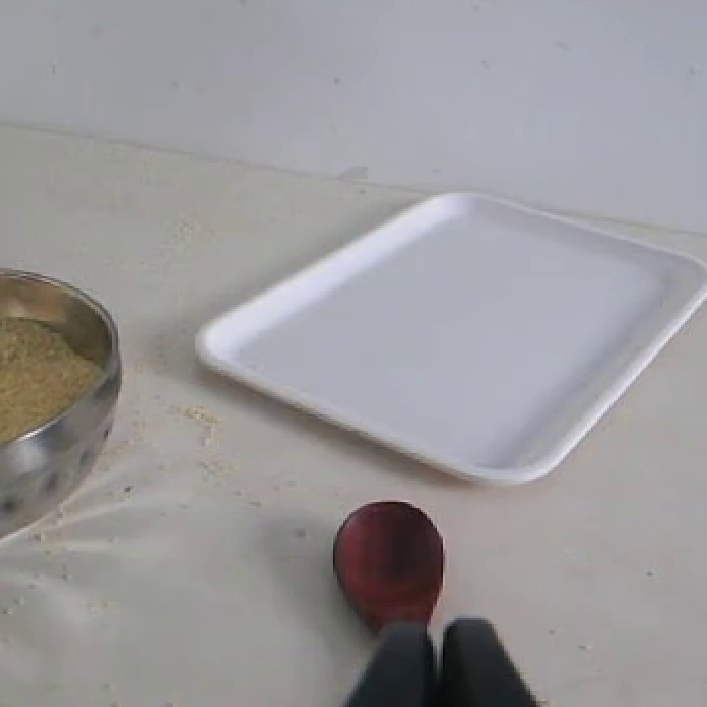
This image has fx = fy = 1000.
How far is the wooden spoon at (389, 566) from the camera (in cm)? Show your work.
Real span ≈ 4.1 cm
Edges: (334, 566), (443, 566)
Span in pixels = 443 - 334 = 109 px
Distance from the camera = focal length · real span / span in pixels = 1000 · 4.1 / 109 = 37.6 cm
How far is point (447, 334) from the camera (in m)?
0.533
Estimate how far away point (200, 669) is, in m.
0.341
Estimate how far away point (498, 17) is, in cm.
61.6
